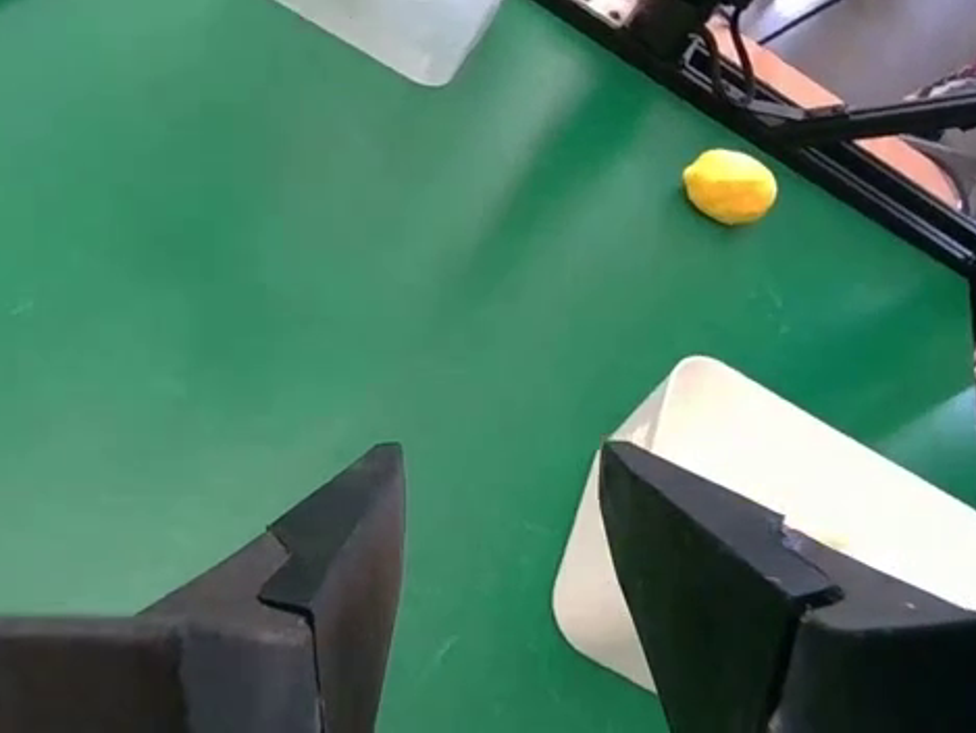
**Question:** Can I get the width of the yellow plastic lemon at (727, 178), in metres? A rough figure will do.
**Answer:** About 0.07 metres

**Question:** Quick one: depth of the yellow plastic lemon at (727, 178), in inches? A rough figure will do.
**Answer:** About 20 inches

